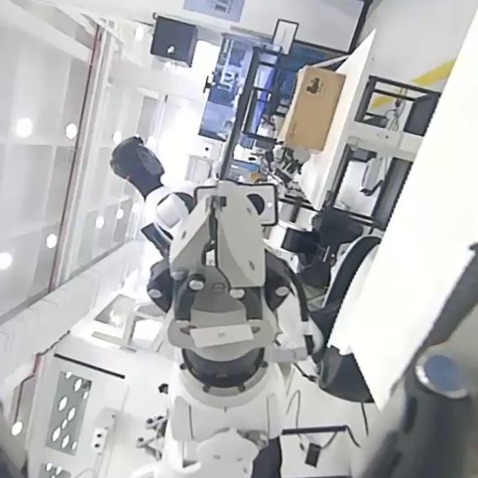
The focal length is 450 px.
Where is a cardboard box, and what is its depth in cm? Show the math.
Position in the image: (307, 124)
Endpoints: (301, 148), (324, 68)
Size in the image = sqrt((324 - 301)^2 + (148 - 68)^2) = 83 px
Actual size ≈ 32.8 cm
Distance = focal length * actual size / size in the image = 450 * 32.8 / 83 = 177.8 cm
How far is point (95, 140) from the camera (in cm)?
529.1
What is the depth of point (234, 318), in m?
0.265
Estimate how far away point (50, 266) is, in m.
5.394
